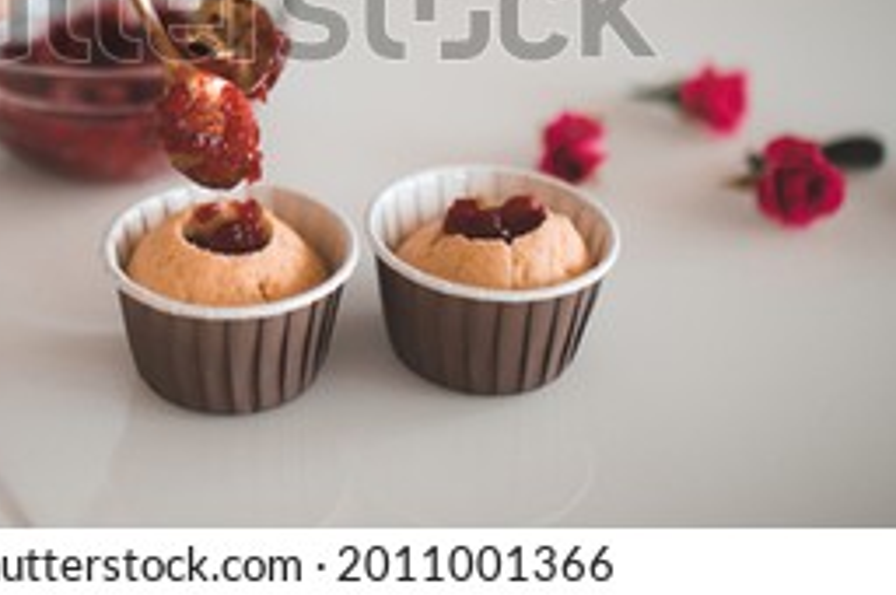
Question: how far away is the glass bowl seen at <78, 64> from the brown striped paper cup seen at <232, 330>
Answer in a sentence.
Answer: Between the brown striped paper cup seen at <232, 330> and the glass bowl seen at <78, 64>, the distance is 135 millimeters.

Question: Need to know if the glass bowl seen at <78, 64> is further from the camera than the brown striped paper cup seen at <232, 330>.
Answer: yes

Question: Under 1300 millimeters from the camera, the metal spoon seen at <190, 89>?
Answer: yes

